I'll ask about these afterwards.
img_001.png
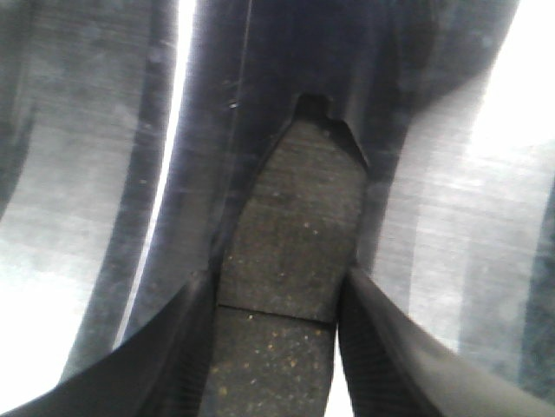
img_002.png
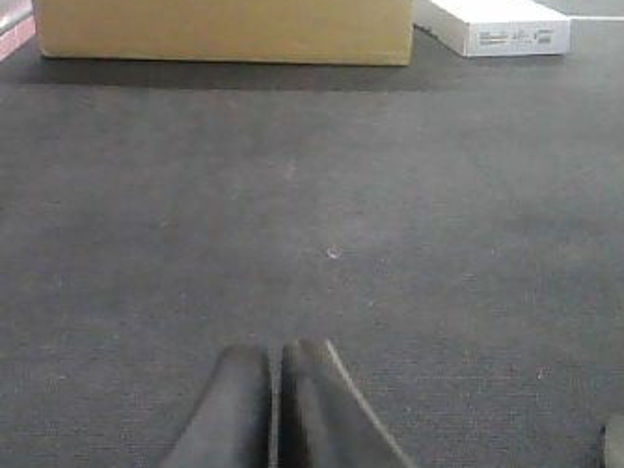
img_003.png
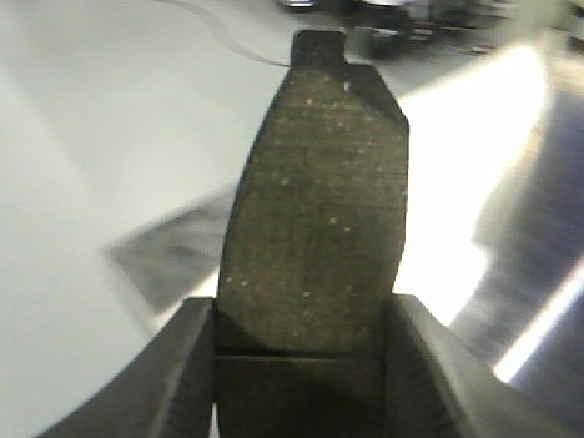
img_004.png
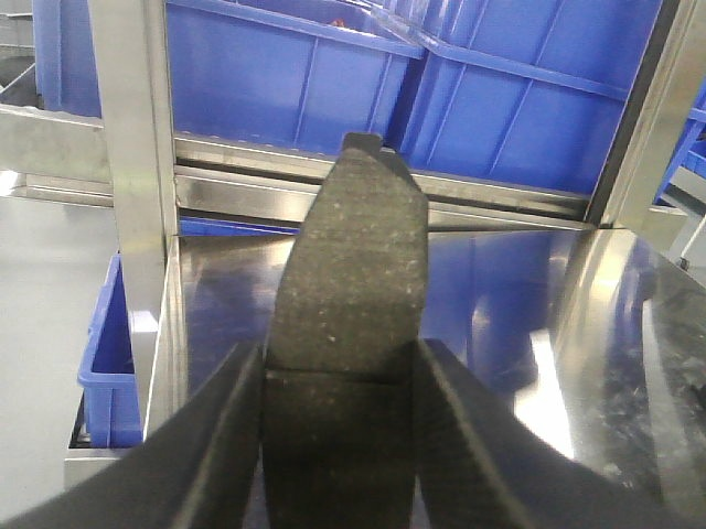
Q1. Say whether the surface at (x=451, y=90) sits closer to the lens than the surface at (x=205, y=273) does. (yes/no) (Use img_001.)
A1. No.

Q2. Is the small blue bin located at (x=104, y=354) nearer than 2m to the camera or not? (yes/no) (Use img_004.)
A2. Yes.

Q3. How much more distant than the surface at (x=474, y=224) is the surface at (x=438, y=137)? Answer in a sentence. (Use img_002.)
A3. With the surface at (x=474, y=224) set to zero depth, the surface at (x=438, y=137) sits at 0.20m.

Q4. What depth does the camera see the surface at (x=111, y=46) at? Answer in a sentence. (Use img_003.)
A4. The surface at (x=111, y=46) is at a depth of 2.42m.

